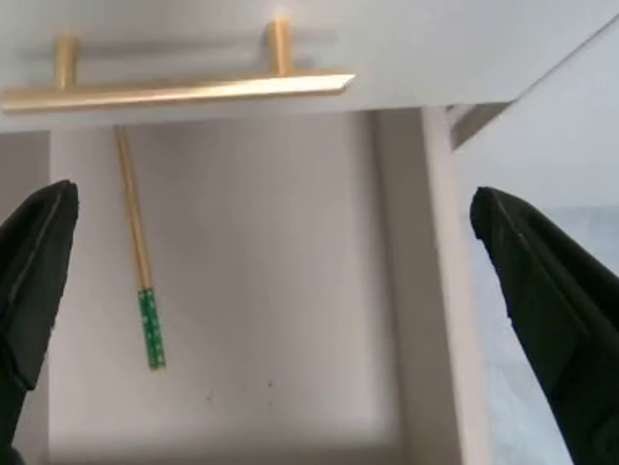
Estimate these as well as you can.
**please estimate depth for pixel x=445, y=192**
39.4 centimeters

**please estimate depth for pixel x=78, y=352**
46.7 centimeters

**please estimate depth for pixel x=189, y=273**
47.8 centimeters

